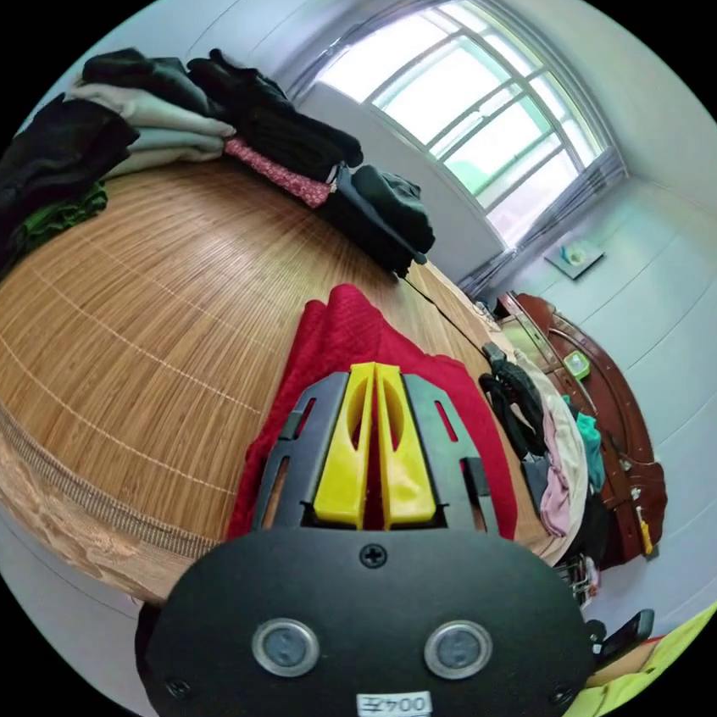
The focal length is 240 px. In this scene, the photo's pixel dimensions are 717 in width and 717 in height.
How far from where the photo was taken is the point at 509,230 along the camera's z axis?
255.2 cm

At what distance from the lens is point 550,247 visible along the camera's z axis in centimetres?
234.7

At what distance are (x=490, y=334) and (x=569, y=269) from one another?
1.55 m

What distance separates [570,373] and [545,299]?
1169mm

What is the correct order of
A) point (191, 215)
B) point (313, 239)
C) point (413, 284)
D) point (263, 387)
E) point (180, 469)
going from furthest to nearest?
point (413, 284) → point (313, 239) → point (191, 215) → point (263, 387) → point (180, 469)

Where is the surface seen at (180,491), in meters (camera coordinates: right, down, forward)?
(-0.135, 0.096, 0.132)

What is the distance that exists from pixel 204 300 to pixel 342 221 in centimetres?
62.6

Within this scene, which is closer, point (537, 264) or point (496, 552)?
point (496, 552)

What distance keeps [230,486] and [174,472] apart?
4.6 centimetres

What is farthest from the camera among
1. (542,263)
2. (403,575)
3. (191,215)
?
(542,263)

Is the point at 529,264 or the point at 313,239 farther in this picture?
the point at 529,264

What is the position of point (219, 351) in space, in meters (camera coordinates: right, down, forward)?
(-0.148, -0.009, 0.231)

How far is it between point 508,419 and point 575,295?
237.6cm

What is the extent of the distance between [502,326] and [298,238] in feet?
8.09

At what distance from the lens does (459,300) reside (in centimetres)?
179.6

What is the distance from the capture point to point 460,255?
2749 millimetres

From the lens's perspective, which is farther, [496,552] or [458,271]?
[458,271]

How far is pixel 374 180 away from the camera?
64.0 cm

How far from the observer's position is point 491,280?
286.6 centimetres

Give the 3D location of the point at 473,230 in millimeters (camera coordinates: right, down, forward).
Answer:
(1396, -1603, 2526)

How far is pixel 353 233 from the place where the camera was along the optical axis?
29.66 inches

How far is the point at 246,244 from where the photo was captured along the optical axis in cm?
37.9

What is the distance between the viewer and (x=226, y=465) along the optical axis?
6.69 inches
